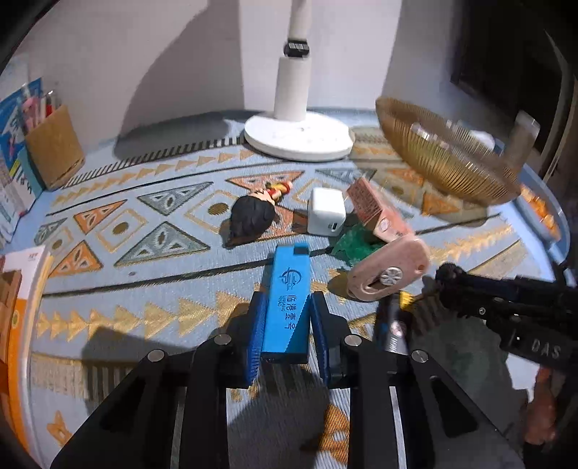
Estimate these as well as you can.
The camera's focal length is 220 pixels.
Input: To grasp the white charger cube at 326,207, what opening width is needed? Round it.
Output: Approximately 3 centimetres
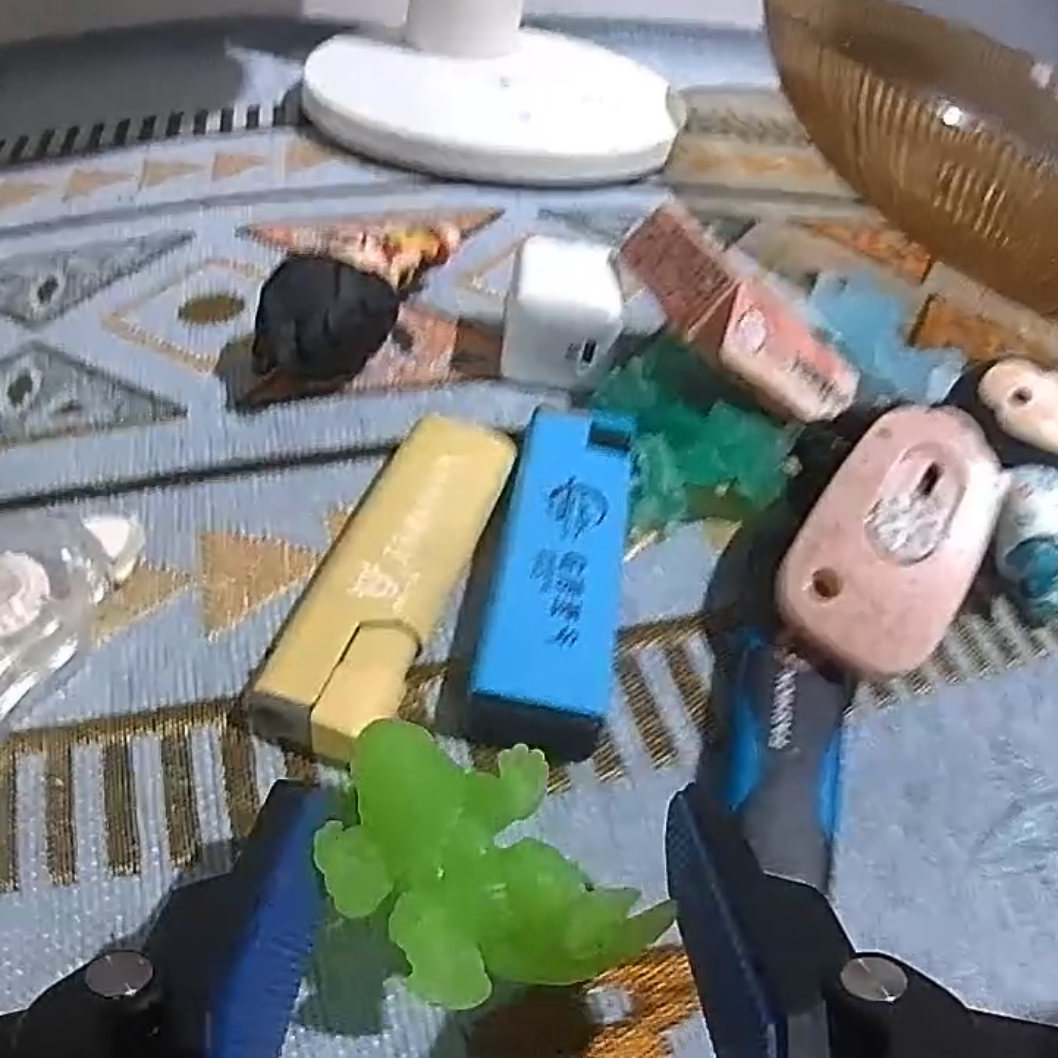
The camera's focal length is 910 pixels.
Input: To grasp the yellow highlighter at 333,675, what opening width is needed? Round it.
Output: Approximately 2 centimetres
